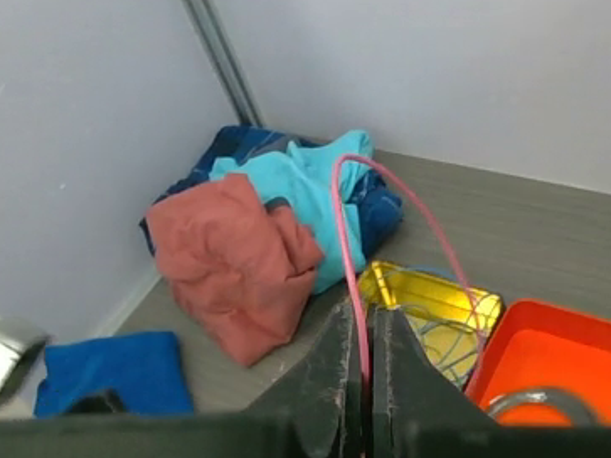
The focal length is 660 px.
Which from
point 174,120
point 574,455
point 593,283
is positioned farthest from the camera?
point 174,120

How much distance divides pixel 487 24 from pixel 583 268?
295 millimetres

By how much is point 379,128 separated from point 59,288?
47.8 cm

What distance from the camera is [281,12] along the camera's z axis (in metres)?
0.882

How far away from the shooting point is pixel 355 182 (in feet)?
2.783

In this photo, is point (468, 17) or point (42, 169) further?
point (42, 169)

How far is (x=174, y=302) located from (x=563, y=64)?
561mm

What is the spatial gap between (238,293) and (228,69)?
402 millimetres

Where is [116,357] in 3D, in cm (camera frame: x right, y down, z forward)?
(-21.7, 15.0, 79.1)

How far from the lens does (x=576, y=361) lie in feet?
2.120

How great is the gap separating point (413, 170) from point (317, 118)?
0.590 ft

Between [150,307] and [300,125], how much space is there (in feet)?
1.184

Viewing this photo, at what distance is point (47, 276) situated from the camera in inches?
34.14

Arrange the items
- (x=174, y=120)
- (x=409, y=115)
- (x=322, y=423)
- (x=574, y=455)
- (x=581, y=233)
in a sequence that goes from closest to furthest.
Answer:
1. (x=574, y=455)
2. (x=322, y=423)
3. (x=581, y=233)
4. (x=409, y=115)
5. (x=174, y=120)

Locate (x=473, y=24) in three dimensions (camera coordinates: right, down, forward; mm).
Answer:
(188, -228, 722)

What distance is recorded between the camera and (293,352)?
0.770 meters

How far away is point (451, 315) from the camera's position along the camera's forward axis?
28.71 inches

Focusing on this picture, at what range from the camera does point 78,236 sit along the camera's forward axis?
2.917ft

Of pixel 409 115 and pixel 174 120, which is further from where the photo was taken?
pixel 174 120

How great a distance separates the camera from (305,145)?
3.165 feet

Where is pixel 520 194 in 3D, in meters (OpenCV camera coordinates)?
(0.279, -0.045, 0.829)

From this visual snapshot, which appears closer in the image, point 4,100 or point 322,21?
point 4,100

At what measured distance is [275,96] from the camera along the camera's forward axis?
1.024 metres
